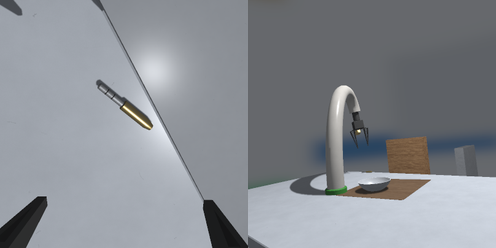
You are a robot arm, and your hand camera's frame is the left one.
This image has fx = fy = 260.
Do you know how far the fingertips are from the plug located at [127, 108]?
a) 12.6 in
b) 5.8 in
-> b)
